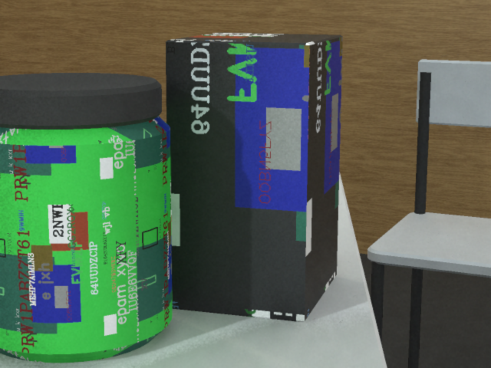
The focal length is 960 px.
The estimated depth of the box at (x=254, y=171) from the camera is 16.7in.
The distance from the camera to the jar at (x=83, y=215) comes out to 14.5in.
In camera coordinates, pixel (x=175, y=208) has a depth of 17.2in.
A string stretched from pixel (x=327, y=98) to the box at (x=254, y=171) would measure 2.2in.
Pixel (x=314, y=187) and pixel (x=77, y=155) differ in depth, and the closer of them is pixel (x=77, y=155).
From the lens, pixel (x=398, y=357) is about 107.1in away.
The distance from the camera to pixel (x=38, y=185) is 14.3in.
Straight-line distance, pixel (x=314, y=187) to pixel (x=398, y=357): 93.5in.
